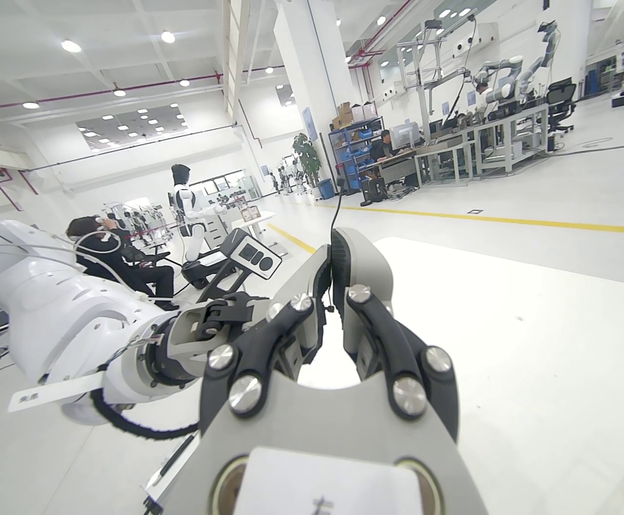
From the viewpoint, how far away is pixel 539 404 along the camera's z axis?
0.860 ft

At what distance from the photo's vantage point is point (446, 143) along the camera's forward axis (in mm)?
3475

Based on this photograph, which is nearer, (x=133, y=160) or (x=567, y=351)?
(x=567, y=351)

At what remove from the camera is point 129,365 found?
0.179 m

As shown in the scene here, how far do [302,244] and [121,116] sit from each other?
631.1 cm

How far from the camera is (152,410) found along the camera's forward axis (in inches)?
51.94

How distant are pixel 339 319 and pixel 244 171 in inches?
267.08

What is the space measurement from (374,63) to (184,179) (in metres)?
6.278

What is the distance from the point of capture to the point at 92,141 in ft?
17.805

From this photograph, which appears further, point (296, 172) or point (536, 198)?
point (296, 172)

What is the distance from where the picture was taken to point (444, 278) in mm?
529

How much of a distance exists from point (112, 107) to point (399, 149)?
7.023m

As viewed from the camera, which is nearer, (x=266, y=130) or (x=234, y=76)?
(x=234, y=76)

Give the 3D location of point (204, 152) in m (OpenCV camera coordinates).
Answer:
(-3.575, -2.482, 6.111)

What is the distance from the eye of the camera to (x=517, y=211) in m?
2.142

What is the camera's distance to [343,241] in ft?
0.360

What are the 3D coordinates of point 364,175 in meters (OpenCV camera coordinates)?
(0.683, -1.317, 4.404)

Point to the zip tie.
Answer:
[336, 215]
